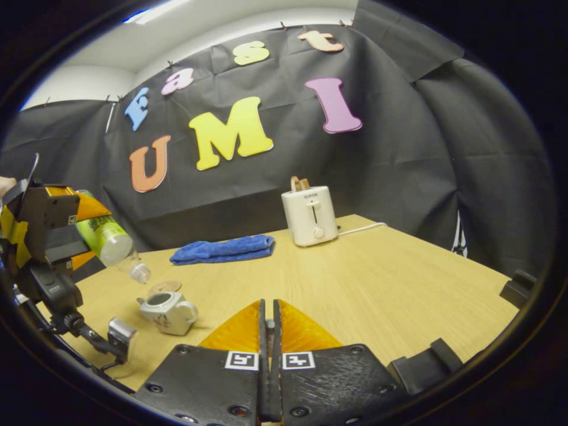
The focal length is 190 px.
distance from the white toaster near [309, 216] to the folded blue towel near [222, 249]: 0.263 m.
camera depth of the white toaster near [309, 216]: 0.487 m.
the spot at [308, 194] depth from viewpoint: 0.481 m.
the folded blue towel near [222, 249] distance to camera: 0.511 m.
